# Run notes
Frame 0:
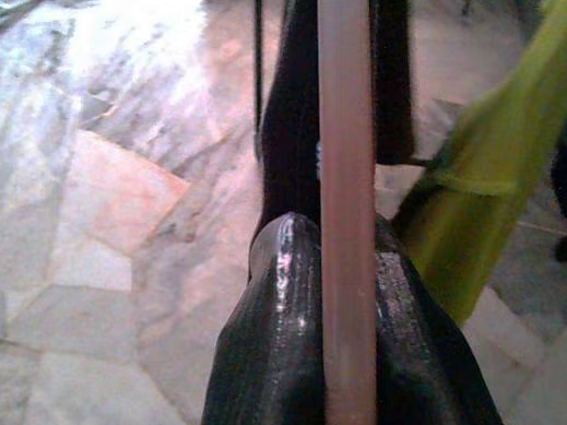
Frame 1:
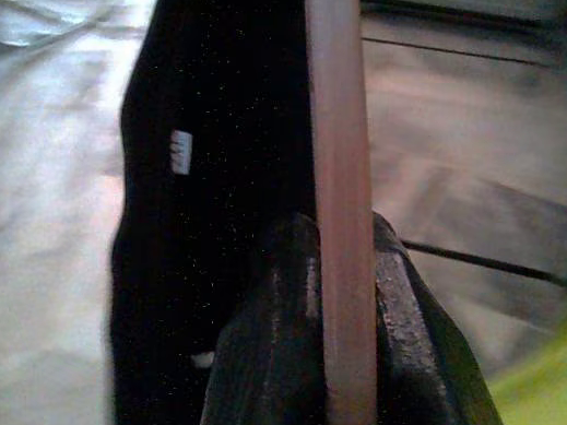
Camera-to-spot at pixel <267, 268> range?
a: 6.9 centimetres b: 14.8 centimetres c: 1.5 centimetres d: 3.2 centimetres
a
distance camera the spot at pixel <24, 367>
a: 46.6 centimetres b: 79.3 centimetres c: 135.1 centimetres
b
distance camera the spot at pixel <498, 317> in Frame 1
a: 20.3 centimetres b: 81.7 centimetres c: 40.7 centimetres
b
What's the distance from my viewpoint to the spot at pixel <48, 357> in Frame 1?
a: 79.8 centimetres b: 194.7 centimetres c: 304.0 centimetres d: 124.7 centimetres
a
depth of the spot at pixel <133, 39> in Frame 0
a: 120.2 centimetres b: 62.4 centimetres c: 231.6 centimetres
a
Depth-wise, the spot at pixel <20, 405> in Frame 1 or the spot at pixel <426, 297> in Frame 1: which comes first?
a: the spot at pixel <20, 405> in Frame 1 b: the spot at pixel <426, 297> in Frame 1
b
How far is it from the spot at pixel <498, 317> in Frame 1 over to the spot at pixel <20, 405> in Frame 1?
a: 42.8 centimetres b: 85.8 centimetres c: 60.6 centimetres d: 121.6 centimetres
b
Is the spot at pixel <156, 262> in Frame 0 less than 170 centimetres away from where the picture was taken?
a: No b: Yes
b
